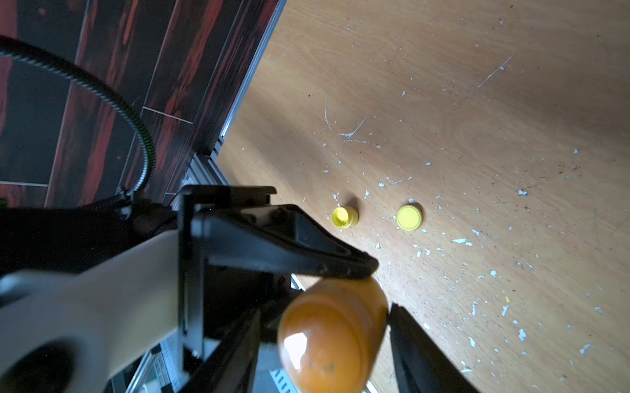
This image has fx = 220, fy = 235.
A caption banner slides in from one edge of the photo. From which edge, top or bottom, must it come to cover the small open yellow jar seen at (x=345, y=216) before the orange paint jar seen at (x=332, y=337)?
(1) top
(2) bottom
Answer:
(1)
Would a stick that only spans the distance from the camera to the small open yellow jar seen at (x=345, y=216) be long enough to touch the orange paint jar seen at (x=332, y=337) from the camera?
(1) no
(2) yes
Answer:
(2)
Moving straight at a fixed speed, which of the orange paint jar seen at (x=332, y=337) or the loose yellow lid seen at (x=408, y=218) would take the camera fewer seconds to touch?
(1) the loose yellow lid
(2) the orange paint jar
Answer:
(2)
